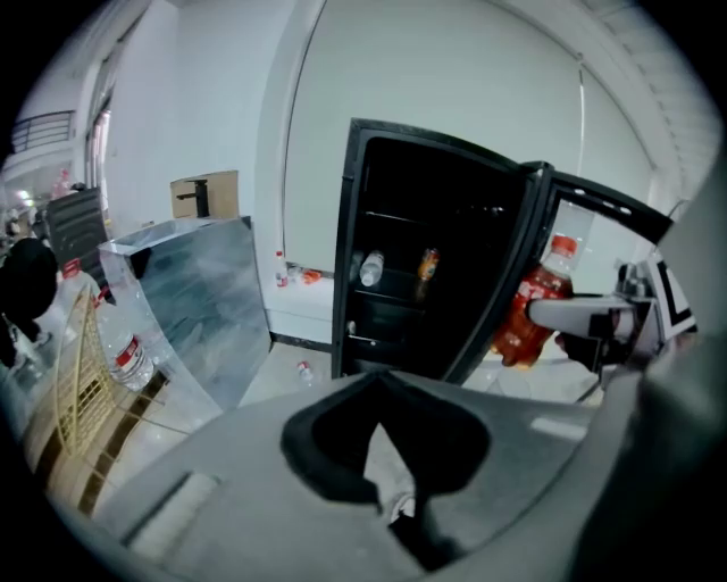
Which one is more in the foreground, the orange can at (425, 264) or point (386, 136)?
point (386, 136)
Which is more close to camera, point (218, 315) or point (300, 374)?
point (218, 315)
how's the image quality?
Strong fisheye distortion, dark corners, a bit soft
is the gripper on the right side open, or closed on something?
It's closed around a bottle of reddish-brown drink.
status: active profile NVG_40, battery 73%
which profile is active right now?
The active profile is NVG_40.
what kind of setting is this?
It's an indoor room with pale walls and an open black fridge.
